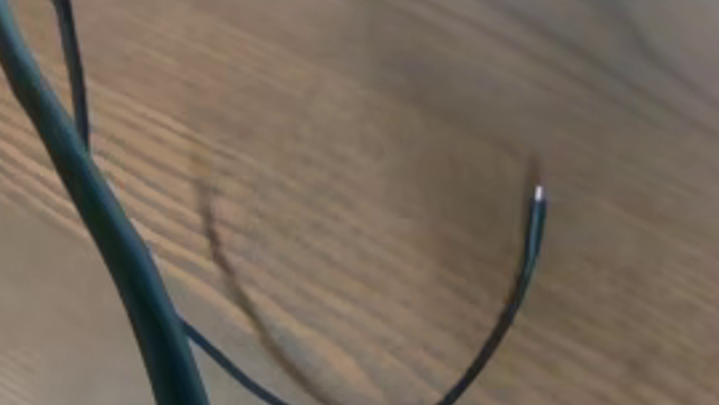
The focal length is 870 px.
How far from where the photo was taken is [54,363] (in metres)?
0.406

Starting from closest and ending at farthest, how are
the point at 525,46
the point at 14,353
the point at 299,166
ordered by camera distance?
the point at 14,353, the point at 299,166, the point at 525,46

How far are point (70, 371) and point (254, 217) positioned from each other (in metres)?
0.120

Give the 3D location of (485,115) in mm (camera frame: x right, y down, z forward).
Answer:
(63, -44, 465)

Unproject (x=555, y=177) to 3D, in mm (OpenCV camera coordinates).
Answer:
(96, -12, 458)

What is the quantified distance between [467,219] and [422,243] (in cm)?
2.6

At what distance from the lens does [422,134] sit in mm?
459

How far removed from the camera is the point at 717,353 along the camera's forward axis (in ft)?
1.427

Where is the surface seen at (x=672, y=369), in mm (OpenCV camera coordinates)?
(144, 78, 431)

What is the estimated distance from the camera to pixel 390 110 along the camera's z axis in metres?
0.463

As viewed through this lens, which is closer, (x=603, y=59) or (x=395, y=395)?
(x=395, y=395)

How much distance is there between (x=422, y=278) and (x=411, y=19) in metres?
0.143

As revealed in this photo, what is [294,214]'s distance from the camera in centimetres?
44.0

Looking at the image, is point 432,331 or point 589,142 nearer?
point 432,331

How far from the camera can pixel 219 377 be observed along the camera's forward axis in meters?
0.411

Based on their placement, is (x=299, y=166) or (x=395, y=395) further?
(x=299, y=166)

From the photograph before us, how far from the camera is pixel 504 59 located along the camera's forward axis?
477mm

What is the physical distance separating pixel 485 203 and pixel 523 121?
50mm

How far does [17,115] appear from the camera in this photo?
0.446 meters

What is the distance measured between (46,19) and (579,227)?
0.303 metres

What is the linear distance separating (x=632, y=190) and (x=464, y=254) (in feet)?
0.297

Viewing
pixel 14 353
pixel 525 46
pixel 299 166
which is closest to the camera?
pixel 14 353

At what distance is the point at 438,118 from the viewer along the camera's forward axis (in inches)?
18.25
